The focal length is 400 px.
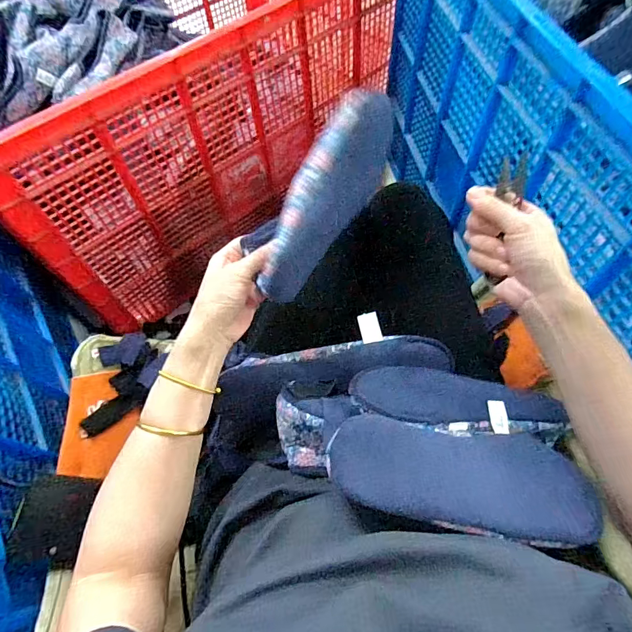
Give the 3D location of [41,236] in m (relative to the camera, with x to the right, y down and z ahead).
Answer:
(-0.469, -0.135, 0.689)

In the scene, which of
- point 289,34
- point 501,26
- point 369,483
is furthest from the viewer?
point 289,34

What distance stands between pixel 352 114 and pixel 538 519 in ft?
1.32

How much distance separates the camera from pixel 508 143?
58.5 centimetres

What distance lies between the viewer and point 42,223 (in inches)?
26.55

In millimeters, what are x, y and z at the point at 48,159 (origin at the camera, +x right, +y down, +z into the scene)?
(-417, -244, 630)

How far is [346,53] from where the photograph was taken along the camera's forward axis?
0.94m

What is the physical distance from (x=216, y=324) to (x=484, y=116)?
54.7cm

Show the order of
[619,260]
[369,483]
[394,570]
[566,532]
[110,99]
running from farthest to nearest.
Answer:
[110,99], [619,260], [566,532], [369,483], [394,570]

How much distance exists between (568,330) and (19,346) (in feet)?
2.63

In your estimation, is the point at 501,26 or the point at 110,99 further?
the point at 110,99

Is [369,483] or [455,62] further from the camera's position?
[455,62]

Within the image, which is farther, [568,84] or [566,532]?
[568,84]

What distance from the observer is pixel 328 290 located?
1.781 feet

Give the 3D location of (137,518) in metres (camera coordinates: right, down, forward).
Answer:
(-0.145, 0.164, 0.327)

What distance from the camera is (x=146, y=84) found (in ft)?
2.18

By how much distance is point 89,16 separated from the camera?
2.785 ft

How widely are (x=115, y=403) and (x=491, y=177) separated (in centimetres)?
62.8

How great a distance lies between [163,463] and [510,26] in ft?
2.18

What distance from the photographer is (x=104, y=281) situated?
84.4 centimetres

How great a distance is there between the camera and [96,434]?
479mm

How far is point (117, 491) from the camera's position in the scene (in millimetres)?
336

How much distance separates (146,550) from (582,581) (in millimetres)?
307
